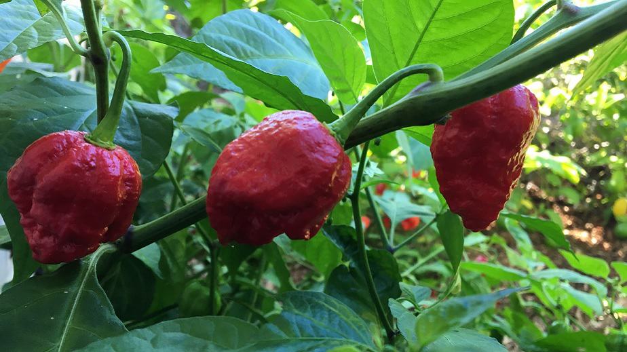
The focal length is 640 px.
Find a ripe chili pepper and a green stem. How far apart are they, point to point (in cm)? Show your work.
Ripe chili pepper: at (484, 154), depth ≈ 20.8 cm
Green stem: at (362, 247), depth ≈ 27.7 cm
Difference in the image plane ≈ 5.1 cm
Depth difference = 27.7 − 20.8 = 6.9 cm
Total distance = √(difference in the image plane² + depth difference²) = √(5.1² + 6.9²) = 8.6 cm
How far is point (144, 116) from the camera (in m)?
0.27
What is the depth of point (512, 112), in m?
0.20
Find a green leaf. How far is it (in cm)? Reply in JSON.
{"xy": [252, 61], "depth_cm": 27.3}
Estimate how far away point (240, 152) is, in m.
0.19
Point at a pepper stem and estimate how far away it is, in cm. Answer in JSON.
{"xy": [117, 98], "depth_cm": 22.2}
